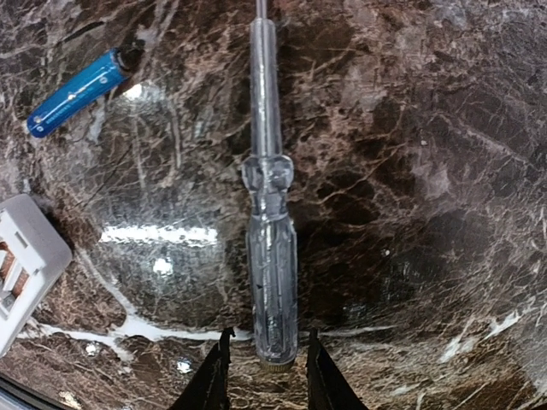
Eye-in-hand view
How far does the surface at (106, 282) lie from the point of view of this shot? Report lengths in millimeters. 102mm
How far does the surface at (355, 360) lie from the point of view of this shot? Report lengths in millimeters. 104mm
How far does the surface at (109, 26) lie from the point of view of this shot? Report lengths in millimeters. 70mm
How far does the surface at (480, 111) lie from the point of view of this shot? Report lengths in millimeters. 69mm
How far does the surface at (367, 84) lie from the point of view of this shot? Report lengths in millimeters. 71mm
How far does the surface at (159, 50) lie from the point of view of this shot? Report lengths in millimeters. 72mm
